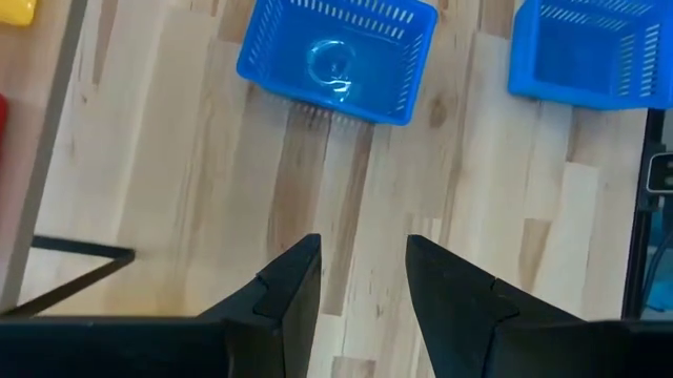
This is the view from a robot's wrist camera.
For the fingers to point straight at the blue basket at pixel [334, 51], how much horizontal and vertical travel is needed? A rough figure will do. Roughly 0.02 m left and 0.07 m up.
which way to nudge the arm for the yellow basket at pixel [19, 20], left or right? The yellow basket at pixel [19, 20]? left.
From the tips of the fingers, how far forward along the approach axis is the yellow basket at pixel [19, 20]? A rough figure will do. About 0.10 m.
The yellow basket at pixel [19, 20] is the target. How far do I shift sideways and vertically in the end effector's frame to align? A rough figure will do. It's 0.18 m left and 0.08 m up.
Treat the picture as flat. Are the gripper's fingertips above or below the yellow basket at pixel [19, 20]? In the picture, the gripper's fingertips are below the yellow basket at pixel [19, 20].
